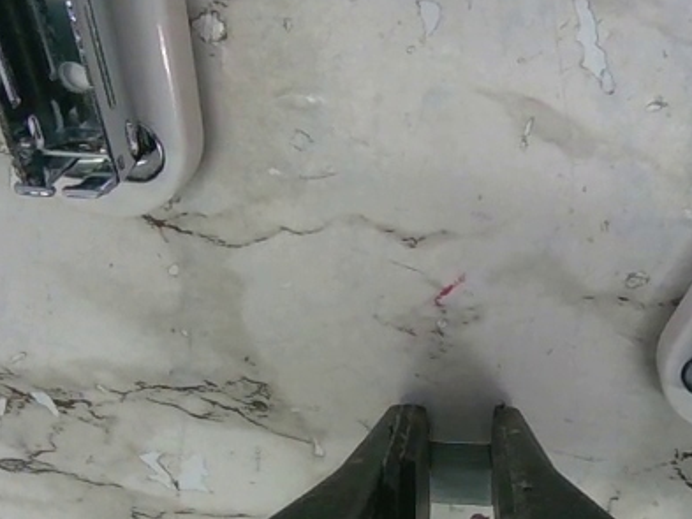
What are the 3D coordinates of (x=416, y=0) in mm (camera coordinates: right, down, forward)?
(11, -37, 114)

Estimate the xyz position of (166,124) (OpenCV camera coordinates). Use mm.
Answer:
(-26, -20, 122)

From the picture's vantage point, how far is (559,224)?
0.124 m

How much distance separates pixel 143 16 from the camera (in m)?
0.114

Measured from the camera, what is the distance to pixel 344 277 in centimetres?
13.8

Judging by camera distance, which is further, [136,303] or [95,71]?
[136,303]

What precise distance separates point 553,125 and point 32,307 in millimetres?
101

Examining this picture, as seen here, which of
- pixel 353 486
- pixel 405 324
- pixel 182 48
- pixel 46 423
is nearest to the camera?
pixel 353 486

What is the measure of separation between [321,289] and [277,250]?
0.010m

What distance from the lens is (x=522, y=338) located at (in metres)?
0.136

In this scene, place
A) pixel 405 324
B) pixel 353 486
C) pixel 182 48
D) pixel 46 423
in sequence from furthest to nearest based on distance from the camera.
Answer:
pixel 46 423, pixel 405 324, pixel 182 48, pixel 353 486

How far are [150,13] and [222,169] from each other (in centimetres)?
2.8

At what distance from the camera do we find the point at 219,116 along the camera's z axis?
0.422 ft

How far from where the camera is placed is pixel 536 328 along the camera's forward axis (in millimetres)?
134

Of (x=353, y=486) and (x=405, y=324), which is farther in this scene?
(x=405, y=324)

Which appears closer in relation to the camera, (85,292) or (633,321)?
(633,321)

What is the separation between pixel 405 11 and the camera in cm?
11.5

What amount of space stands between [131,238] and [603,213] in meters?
0.082

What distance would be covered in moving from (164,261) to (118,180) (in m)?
0.029

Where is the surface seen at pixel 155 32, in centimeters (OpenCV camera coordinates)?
(-2.5, -3.1, 11.5)

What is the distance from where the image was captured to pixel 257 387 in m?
0.153

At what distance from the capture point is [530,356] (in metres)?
0.138

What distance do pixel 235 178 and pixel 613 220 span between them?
63 mm
